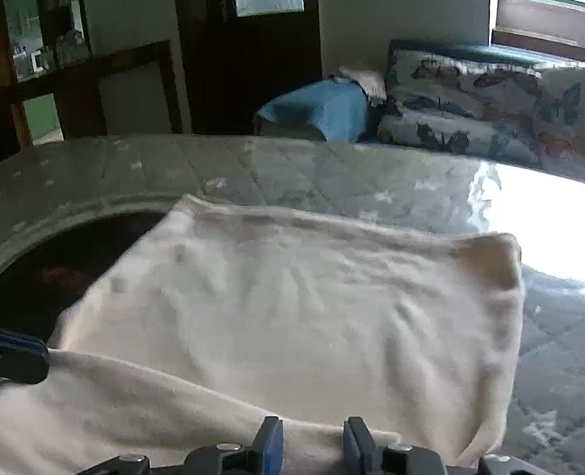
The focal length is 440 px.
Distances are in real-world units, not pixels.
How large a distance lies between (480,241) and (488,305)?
0.063 m

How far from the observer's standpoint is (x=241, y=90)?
258.5cm

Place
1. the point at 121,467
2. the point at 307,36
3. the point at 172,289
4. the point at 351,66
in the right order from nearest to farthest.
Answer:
the point at 121,467
the point at 172,289
the point at 351,66
the point at 307,36

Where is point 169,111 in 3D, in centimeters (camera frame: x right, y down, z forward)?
(-75.8, -80.5, 263.0)

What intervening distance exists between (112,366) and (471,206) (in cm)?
32.1

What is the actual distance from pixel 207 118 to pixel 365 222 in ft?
8.154

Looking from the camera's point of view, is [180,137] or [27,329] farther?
[180,137]

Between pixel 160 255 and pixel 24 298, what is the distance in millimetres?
125

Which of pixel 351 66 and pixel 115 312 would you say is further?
pixel 351 66

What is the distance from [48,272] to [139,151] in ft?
1.024

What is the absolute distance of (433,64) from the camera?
5.340 feet

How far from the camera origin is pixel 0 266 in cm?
37.2

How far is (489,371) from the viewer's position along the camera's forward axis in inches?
7.72

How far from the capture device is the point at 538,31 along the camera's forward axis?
194.6 centimetres

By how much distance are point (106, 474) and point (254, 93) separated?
8.647ft

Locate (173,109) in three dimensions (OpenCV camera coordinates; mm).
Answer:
(-726, -812, 2610)

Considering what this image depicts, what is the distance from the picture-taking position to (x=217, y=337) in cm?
24.4

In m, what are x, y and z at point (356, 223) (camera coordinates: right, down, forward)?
(0.049, -0.012, 0.340)

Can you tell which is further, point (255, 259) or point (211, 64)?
point (211, 64)

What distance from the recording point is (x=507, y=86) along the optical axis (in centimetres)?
148.2

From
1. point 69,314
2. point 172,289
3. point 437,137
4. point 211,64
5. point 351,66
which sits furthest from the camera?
point 211,64

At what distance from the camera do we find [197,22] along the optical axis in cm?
239.9

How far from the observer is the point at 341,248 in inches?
12.37
